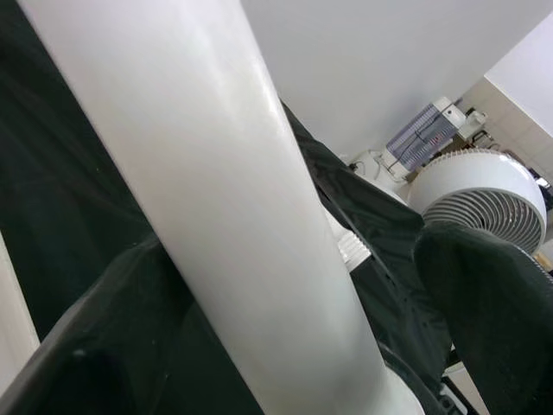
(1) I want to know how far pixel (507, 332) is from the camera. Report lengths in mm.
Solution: Close to 64 mm.
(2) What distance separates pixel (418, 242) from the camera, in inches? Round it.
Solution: Roughly 4 in.
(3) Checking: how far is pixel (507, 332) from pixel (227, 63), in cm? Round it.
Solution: I get 7 cm.
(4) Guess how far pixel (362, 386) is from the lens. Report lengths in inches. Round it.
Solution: I'd say 3 in.
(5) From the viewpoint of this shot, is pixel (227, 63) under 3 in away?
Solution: yes
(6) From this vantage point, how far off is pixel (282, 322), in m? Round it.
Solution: 0.07 m.
